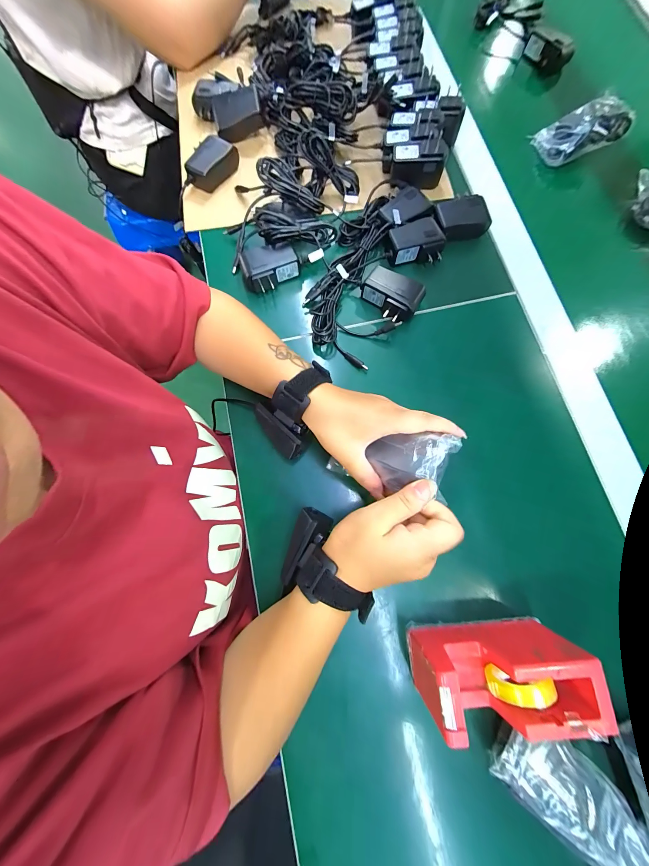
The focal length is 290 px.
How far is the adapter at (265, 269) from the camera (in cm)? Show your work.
Opposite edges: (240, 268), (299, 268)
True size ≈ 7.8 cm
Apparent size = 299 - 240 = 59 px
Distance = focal length * true size / apparent size = 290 * 7.8 / 59 = 38.3 cm
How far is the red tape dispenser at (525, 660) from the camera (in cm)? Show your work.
Opposite edges: (415, 687), (604, 672)
True size ≈ 16.5 cm
Apparent size = sqrt((604 - 415)^2 + (687 - 672)^2) = 190 px
Distance = focal length * true size / apparent size = 290 * 16.5 / 190 = 25.2 cm
